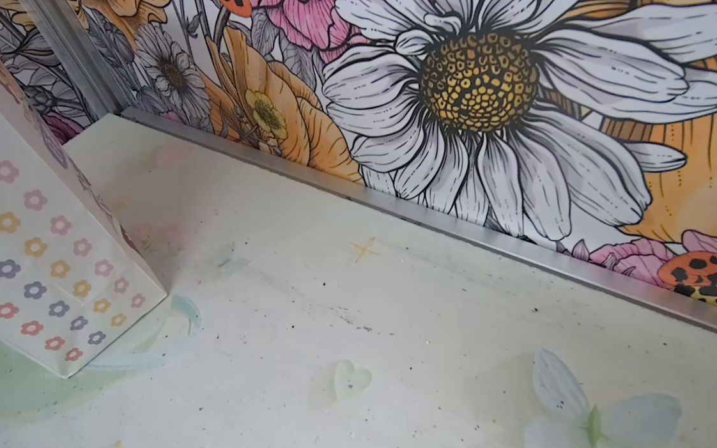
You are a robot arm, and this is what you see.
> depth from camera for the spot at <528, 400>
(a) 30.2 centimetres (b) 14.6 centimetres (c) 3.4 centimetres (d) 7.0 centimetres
(a)
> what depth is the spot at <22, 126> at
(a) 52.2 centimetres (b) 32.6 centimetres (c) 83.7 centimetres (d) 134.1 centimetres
(b)
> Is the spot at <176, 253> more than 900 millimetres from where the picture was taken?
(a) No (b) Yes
(a)
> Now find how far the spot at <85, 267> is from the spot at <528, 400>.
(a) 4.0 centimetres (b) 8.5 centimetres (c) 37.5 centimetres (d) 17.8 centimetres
(c)
